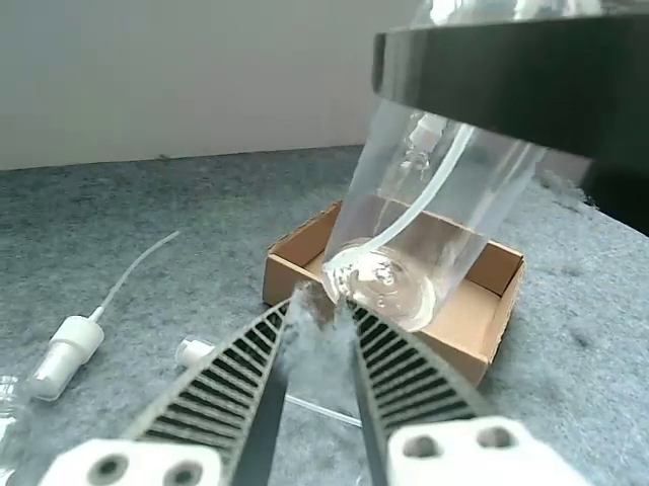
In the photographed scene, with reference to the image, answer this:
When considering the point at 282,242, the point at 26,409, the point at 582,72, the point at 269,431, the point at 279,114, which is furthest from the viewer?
the point at 279,114

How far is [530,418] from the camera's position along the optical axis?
28.3cm

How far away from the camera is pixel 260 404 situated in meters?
0.096

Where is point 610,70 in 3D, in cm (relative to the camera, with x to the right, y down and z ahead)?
(4.1, -2.5, 6.5)

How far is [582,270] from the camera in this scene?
18.02 inches

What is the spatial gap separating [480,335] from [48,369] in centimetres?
27.7

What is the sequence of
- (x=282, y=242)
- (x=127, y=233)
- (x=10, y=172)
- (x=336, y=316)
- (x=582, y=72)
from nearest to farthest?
(x=582, y=72), (x=336, y=316), (x=282, y=242), (x=127, y=233), (x=10, y=172)

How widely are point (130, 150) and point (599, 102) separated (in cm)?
46.4

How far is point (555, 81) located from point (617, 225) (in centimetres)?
60.0

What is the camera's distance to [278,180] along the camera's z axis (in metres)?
0.498

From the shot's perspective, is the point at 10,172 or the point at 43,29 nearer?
the point at 43,29

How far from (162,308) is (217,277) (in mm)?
49

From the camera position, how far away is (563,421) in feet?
0.937

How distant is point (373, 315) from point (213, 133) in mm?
426

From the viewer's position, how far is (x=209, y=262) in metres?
0.355

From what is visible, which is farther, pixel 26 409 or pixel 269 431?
pixel 26 409

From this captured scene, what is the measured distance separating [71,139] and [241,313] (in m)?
0.254

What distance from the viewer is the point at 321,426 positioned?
254 millimetres

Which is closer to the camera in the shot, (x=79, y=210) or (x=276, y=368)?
(x=276, y=368)

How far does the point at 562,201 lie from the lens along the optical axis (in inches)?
24.06

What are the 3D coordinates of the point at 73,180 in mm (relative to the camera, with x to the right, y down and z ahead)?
(-225, -55, 412)

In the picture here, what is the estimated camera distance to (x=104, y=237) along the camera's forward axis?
1.166 feet

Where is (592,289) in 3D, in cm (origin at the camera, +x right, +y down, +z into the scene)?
(25.1, 4.4, 43.0)
